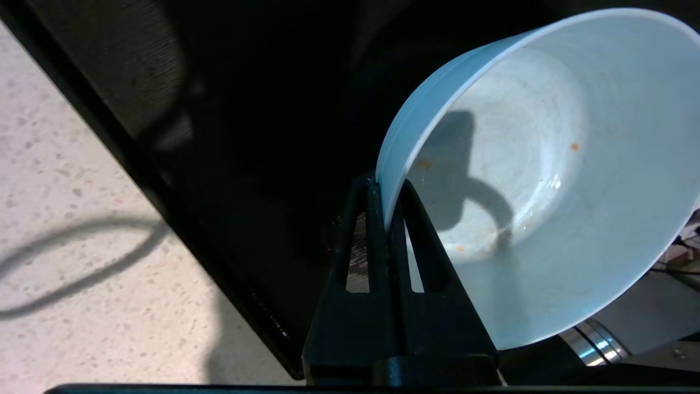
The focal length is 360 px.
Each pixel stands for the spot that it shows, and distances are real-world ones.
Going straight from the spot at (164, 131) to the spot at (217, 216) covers 5 centimeters.
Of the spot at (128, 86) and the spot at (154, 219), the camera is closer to the spot at (128, 86).
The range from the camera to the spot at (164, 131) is 16 centimeters.
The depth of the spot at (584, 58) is 14 centimeters.
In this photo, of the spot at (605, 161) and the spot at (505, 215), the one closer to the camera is the spot at (605, 161).
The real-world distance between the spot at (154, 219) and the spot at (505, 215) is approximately 18 centimeters.
